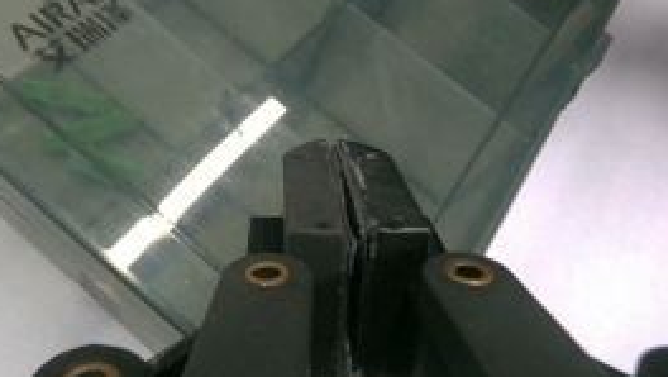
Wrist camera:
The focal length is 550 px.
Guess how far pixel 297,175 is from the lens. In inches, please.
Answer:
Approximately 3.8 in
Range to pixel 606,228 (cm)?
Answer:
Approximately 20.7 cm
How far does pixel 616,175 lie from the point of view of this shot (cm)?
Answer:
Approximately 22.2 cm
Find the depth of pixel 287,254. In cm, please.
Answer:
Approximately 8.1 cm
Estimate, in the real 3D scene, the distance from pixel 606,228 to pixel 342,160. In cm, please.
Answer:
Approximately 14.1 cm
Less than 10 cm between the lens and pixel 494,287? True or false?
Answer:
True
